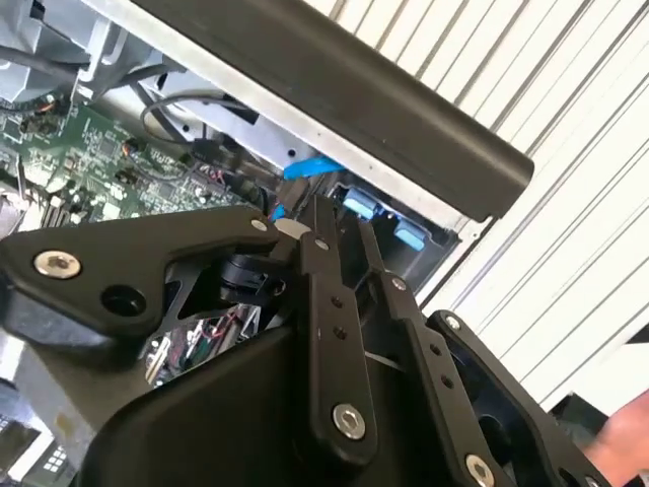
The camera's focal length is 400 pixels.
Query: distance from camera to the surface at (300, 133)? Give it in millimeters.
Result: 184 mm
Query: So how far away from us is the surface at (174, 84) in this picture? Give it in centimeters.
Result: 25.1 cm
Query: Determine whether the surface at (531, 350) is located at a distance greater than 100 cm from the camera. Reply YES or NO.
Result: NO
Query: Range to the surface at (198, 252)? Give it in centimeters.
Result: 9.0 cm
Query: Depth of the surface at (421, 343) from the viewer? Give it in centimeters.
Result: 9.3 cm
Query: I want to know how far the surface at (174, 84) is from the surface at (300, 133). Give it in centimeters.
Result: 11.7 cm
